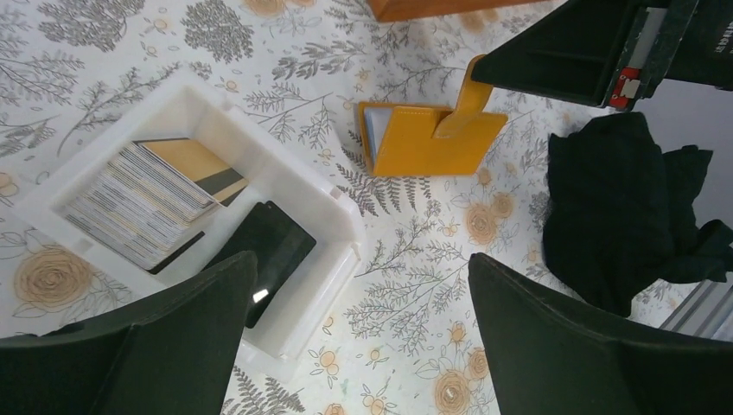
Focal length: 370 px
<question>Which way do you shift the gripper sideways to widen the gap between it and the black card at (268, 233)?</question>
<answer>right</answer>
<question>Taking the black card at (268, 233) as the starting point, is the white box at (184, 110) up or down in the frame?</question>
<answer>up</answer>
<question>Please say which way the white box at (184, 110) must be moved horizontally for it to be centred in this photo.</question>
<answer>right</answer>
